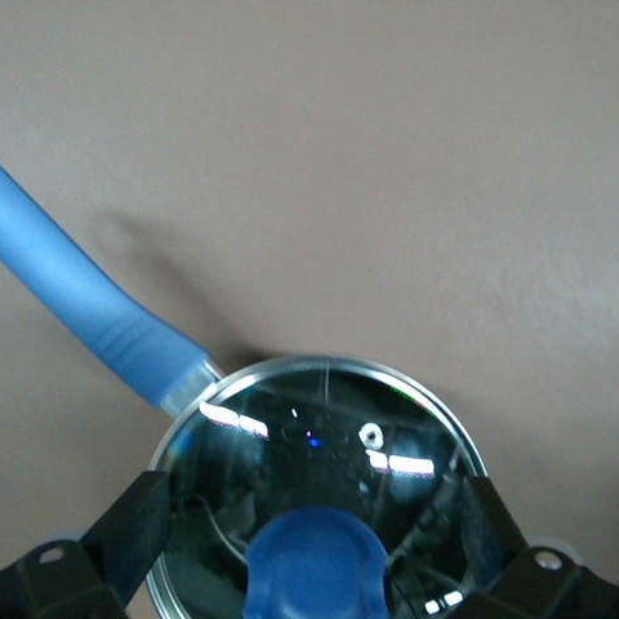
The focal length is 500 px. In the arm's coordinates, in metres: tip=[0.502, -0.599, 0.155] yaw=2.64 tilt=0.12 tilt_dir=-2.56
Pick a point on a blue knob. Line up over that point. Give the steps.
Blue knob: at (315, 568)
Where the gripper would land: (318, 448)
Error right in the image ~ -0.001 m
Error up in the image ~ -0.033 m
Image right, in the arm's axes = (cos(yaw), sin(yaw)) = (cos(2.64), sin(2.64)) = (-0.877, 0.481)
Image up, in the arm's axes = (-sin(yaw), cos(yaw)) = (-0.481, -0.877)
Move = error right * image right + error up * image up = -0.001 * (-0.877, 0.481) + (-0.033) * (-0.481, -0.877) = (0.017, 0.028) m
Target = tip + move = (0.502, -0.599) + (0.017, 0.028) = (0.519, -0.571) m
Length of the move = sqrt(0.017**2 + 0.028**2) = 0.033 m
Lined up to begin with (within 0.02 m)? 0.033 >= 0.02, so no
